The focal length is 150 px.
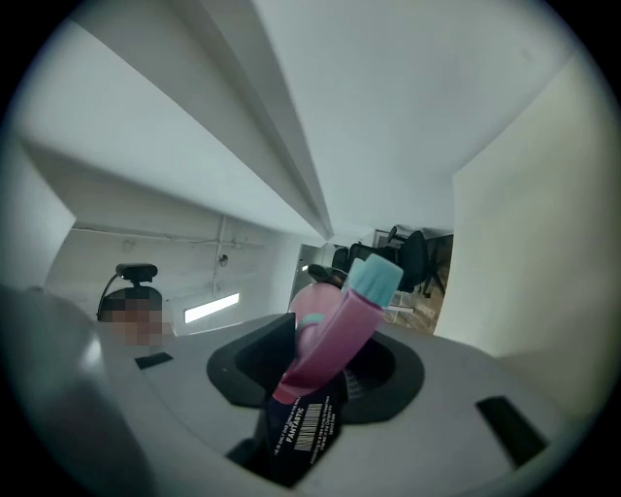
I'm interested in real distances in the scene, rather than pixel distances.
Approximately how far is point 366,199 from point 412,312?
5.314 ft

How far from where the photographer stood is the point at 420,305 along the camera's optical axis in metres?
1.469

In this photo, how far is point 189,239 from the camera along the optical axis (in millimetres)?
1689

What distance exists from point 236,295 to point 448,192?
3180 millimetres

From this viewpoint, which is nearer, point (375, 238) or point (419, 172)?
point (419, 172)

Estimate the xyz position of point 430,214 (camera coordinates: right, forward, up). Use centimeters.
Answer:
(78.9, 84.8, 21.4)

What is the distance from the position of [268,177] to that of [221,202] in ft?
2.750

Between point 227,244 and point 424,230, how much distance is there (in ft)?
9.522

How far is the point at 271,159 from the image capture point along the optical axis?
56.4cm

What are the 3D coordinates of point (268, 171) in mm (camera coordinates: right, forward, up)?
(-201, 562, 311)

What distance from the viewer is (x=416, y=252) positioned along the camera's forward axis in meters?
1.160

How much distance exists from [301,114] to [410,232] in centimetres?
157.3

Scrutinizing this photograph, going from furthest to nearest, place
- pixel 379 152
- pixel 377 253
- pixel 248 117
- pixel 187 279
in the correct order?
pixel 187 279
pixel 377 253
pixel 379 152
pixel 248 117

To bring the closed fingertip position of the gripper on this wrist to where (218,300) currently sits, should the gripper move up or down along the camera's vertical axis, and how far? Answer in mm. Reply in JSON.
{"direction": "down", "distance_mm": 856}

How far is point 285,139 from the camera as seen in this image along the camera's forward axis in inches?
19.71

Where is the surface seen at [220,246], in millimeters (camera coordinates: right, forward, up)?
(-1702, 2342, -18)

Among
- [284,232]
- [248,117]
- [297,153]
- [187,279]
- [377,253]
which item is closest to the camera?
[248,117]

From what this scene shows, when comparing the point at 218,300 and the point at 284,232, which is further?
the point at 284,232

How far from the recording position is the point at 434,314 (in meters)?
1.192

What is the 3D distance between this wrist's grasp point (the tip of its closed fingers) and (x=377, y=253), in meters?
1.639

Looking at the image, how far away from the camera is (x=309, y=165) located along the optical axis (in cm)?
67.5

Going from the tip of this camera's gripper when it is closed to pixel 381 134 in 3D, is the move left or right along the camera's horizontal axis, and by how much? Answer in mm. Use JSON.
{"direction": "right", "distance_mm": 215}

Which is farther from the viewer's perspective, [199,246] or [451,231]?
[199,246]

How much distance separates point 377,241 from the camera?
68.46 inches

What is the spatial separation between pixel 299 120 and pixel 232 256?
118.91 inches

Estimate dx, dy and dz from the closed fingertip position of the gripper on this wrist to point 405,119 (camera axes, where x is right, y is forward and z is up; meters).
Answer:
(0.251, 0.183, 0.396)

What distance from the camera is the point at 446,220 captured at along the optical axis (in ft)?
2.829
